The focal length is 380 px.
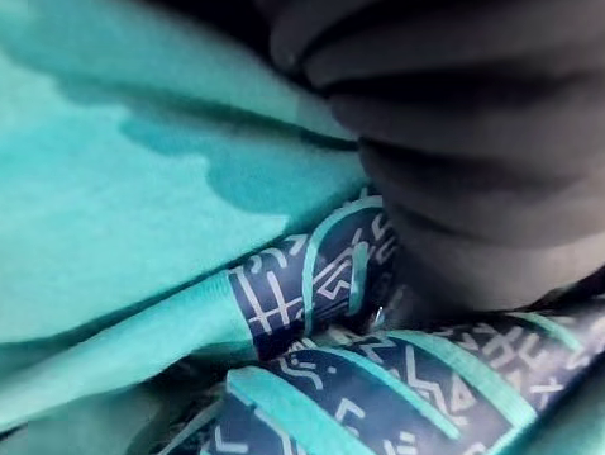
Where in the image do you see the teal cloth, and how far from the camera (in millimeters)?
(96, 186), 90 millimeters

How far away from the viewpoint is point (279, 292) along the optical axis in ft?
0.278

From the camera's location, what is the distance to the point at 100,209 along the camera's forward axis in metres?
0.091

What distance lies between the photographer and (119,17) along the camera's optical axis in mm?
64

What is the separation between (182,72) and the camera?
7.4 cm

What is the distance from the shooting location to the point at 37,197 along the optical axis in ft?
0.297

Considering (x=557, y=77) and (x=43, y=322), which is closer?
(x=557, y=77)

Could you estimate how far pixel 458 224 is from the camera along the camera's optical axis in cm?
6.6

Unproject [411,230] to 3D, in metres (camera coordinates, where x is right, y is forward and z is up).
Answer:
(0.021, 0.073, -0.001)

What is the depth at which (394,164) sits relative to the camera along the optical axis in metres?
0.068

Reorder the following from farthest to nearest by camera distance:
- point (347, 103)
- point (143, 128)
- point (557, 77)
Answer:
point (143, 128) > point (347, 103) > point (557, 77)

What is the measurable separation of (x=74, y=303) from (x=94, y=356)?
1.6cm

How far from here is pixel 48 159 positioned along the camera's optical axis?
8.9 centimetres

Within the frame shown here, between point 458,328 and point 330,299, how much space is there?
0.093 ft

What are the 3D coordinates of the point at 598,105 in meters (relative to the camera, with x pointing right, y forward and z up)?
(0.036, 0.046, 0.015)

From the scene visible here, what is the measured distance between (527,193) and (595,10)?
0.027 meters

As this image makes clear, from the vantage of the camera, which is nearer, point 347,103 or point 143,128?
point 347,103
